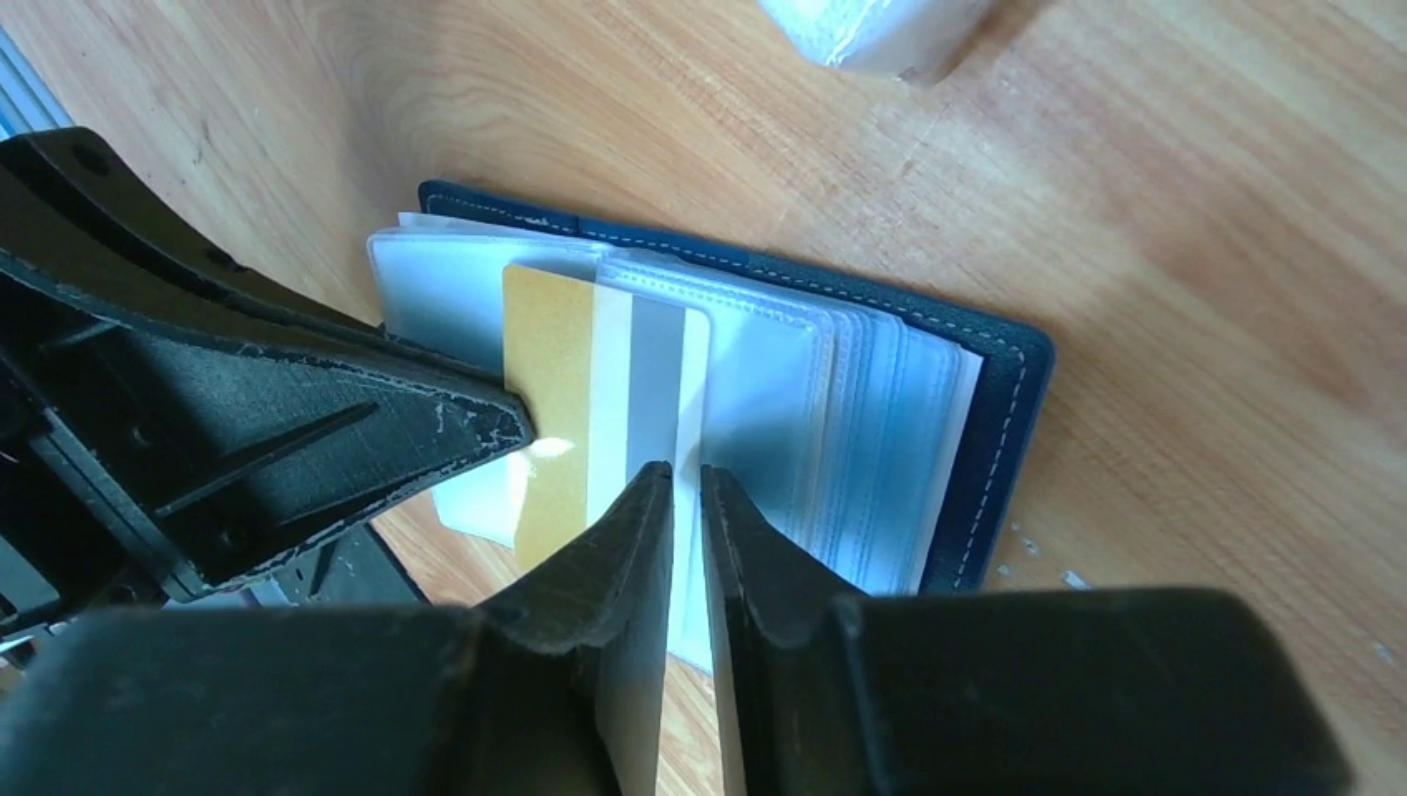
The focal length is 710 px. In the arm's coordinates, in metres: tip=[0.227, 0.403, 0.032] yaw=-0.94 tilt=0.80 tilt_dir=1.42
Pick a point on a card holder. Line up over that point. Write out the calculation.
Card holder: pixel (1012, 347)
Spot straight below the gripper: (684, 469)
Offset right in the image: about 0.060 m
Offset up in the image: about 0.035 m
Image right, in the arm's axes = (cos(yaw), sin(yaw)) = (cos(-0.94), sin(-0.94)) = (0.590, -0.808)
Image up, in the arm's axes = (-sin(yaw), cos(yaw)) = (0.808, 0.590)
Move = offset right * image right + offset up * image up = 0.060 * (0.590, -0.808) + 0.035 * (0.808, 0.590) = (0.064, -0.028) m
Target = tip + move = (0.227, 0.403) + (0.064, -0.028) = (0.291, 0.375) m
Distance to move = sqrt(0.064^2 + (-0.028)^2) = 0.070 m
Lined up before the move (within 0.02 m)? 0.070 >= 0.02, so no
